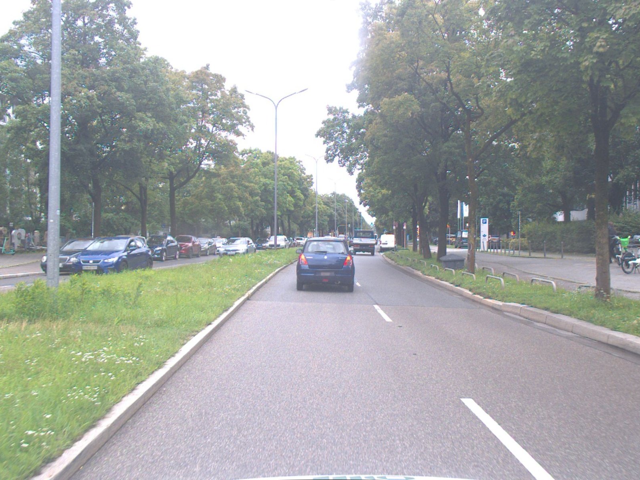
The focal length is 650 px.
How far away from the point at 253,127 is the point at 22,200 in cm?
2126

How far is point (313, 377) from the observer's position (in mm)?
7294

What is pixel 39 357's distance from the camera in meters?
6.74

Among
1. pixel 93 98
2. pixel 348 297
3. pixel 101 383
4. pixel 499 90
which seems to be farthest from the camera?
pixel 93 98

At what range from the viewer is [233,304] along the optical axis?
529 inches

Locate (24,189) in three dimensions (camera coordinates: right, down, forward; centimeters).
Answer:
(-2892, -470, 6362)

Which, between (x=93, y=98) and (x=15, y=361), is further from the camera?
(x=93, y=98)

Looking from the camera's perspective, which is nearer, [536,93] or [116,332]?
[116,332]

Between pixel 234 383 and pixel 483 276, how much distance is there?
1796 cm

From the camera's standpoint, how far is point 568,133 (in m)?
12.1

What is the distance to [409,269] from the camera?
105 ft

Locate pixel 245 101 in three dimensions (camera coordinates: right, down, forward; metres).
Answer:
(-6.46, -11.50, 56.26)

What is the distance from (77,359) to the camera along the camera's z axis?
667 centimetres

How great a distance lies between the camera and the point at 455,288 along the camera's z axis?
68.8 ft

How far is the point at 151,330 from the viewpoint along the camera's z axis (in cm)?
966

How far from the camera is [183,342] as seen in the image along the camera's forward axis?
8.75 meters

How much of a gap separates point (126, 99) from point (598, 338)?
103ft

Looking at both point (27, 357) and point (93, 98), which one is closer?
point (27, 357)

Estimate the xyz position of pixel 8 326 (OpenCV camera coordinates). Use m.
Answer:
(-4.74, 1.25, 9.93)

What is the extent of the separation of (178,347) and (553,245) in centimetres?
4780

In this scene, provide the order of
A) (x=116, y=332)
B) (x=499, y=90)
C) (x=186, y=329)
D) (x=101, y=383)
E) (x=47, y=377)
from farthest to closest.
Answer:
(x=499, y=90) → (x=186, y=329) → (x=116, y=332) → (x=47, y=377) → (x=101, y=383)

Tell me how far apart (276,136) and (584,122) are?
3007cm

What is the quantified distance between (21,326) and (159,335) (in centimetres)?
176
